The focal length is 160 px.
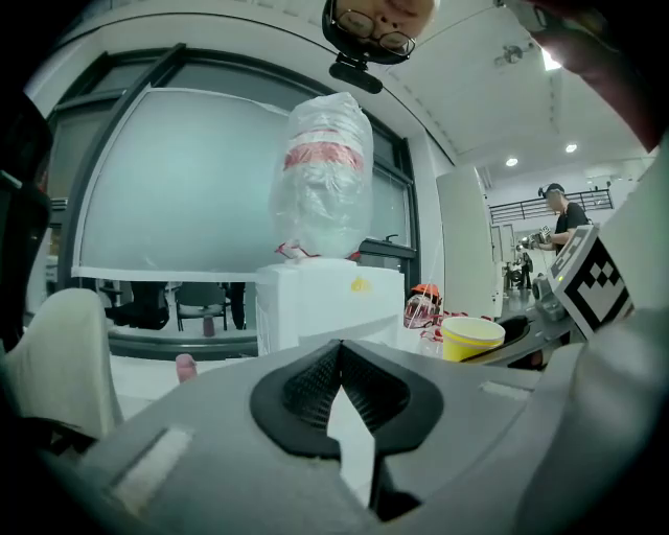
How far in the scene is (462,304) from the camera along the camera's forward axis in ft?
3.75

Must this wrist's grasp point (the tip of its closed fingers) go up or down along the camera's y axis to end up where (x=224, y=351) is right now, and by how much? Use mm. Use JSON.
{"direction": "down", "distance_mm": 390}

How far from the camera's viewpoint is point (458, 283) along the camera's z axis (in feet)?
3.91

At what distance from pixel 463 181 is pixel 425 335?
140.8 cm

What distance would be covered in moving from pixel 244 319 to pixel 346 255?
2.552 ft

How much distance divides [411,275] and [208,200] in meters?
1.79

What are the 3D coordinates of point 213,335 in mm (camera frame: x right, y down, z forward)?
(-701, 411, 717)

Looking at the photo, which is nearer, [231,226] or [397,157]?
[231,226]

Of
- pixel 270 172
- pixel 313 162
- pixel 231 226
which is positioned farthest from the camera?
pixel 270 172

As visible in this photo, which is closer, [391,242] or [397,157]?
[391,242]

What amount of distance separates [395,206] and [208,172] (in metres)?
1.56

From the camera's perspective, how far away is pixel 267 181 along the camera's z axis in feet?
2.68

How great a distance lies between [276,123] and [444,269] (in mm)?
1822

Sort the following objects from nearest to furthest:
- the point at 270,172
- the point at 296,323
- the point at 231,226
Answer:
the point at 296,323 < the point at 231,226 < the point at 270,172

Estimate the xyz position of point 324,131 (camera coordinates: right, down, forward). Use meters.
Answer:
(-0.028, -0.309, 0.299)

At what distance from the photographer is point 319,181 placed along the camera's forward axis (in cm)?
29.0

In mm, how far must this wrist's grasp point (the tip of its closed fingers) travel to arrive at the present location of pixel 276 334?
139

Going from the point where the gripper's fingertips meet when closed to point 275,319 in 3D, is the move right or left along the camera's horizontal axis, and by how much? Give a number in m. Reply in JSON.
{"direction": "left", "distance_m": 0.094}

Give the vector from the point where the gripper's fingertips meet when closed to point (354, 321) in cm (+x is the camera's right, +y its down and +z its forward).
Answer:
(2.4, 4.6, 15.3)

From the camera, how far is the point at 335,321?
239 millimetres

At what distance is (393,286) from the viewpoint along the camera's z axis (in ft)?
1.09

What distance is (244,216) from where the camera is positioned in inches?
29.71

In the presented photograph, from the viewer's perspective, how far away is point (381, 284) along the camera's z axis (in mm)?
304

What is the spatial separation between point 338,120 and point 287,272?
381mm

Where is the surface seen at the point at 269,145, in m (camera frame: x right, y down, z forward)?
(-0.429, -0.754, 0.814)

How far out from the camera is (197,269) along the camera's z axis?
0.63 meters

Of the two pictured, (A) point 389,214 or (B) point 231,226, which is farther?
(A) point 389,214
